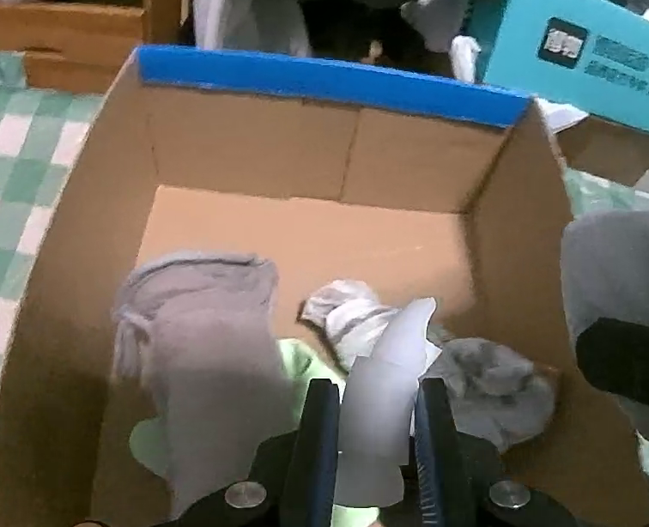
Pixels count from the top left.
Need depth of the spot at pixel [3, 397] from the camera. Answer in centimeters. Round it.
Approx. 15 cm
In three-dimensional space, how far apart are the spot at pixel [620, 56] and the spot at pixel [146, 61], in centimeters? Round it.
Approx. 51 cm
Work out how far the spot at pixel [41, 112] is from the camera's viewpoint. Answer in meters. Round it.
Approx. 0.35 m
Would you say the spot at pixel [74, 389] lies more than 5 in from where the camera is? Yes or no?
Yes
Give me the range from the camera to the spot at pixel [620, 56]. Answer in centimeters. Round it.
Approx. 49 cm
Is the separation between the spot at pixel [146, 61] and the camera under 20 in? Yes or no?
Yes
